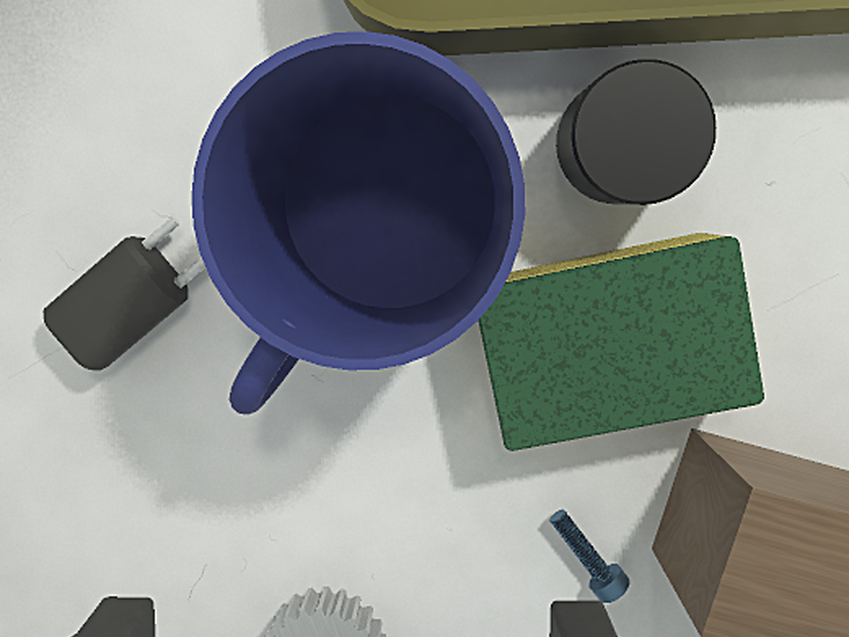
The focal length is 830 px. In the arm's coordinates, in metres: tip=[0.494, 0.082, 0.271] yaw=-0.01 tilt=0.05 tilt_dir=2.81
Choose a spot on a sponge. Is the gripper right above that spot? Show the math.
Sponge: pixel (621, 341)
Spot straight below the gripper: (417, 358)
Error right in the image ~ 0.074 m
Error up in the image ~ 0.015 m
Image right, in the arm's axes = (cos(yaw), sin(yaw)) = (cos(-0.01), sin(-0.01)) = (1.000, -0.010)
Image up, in the arm's axes = (-sin(yaw), cos(yaw)) = (0.010, 1.000)
Move = error right * image right + error up * image up = 0.074 * (1.000, -0.010) + 0.015 * (0.010, 1.000) = (0.074, 0.014) m
Goal = tip + move = (0.494, 0.082) + (0.074, 0.014) = (0.568, 0.096) m
Distance to move = sqrt(0.074**2 + 0.014**2) = 0.075 m
Lined up (within 0.02 m)? 0.075 >= 0.02, so no
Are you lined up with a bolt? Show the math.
Bolt: pixel (592, 561)
Spot straight below the gripper: (417, 358)
Error right in the image ~ 0.071 m
Error up in the image ~ -0.080 m
Image right, in the arm's axes = (cos(yaw), sin(yaw)) = (cos(-0.01), sin(-0.01)) = (1.000, -0.010)
Image up, in the arm's axes = (-sin(yaw), cos(yaw)) = (0.010, 1.000)
Move = error right * image right + error up * image up = 0.071 * (1.000, -0.010) + (-0.080) * (0.010, 1.000) = (0.070, -0.081) m
Goal = tip + move = (0.494, 0.082) + (0.070, -0.081) = (0.564, 0.001) m
Distance to move = sqrt(0.070**2 + (-0.081)**2) = 0.107 m
Lined up (within 0.02 m)? 0.107 >= 0.02, so no
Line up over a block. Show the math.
Block: pixel (799, 561)
Spot straight below the gripper: (417, 358)
Error right in the image ~ 0.127 m
Error up in the image ~ -0.052 m
Image right, in the arm's axes = (cos(yaw), sin(yaw)) = (cos(-0.01), sin(-0.01)) = (1.000, -0.010)
Image up, in the arm's axes = (-sin(yaw), cos(yaw)) = (0.010, 1.000)
Move = error right * image right + error up * image up = 0.127 * (1.000, -0.010) + (-0.052) * (0.010, 1.000) = (0.126, -0.053) m
Goal = tip + move = (0.494, 0.082) + (0.126, -0.053) = (0.620, 0.029) m
Distance to move = sqrt(0.126**2 + (-0.053)**2) = 0.137 m
Lined up before the move (within 0.02 m)? 0.137 >= 0.02, so no
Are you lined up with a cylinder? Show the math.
Cylinder: pixel (637, 134)
Spot straight below the gripper: (417, 358)
Error right in the image ~ 0.075 m
Error up in the image ~ 0.085 m
Image right, in the arm's axes = (cos(yaw), sin(yaw)) = (cos(-0.01), sin(-0.01)) = (1.000, -0.010)
Image up, in the arm's axes = (-sin(yaw), cos(yaw)) = (0.010, 1.000)
Move = error right * image right + error up * image up = 0.075 * (1.000, -0.010) + 0.085 * (0.010, 1.000) = (0.076, 0.084) m
Goal = tip + move = (0.494, 0.082) + (0.076, 0.084) = (0.570, 0.166) m
Distance to move = sqrt(0.076**2 + 0.084**2) = 0.113 m
Lined up (within 0.02 m)? 0.113 >= 0.02, so no
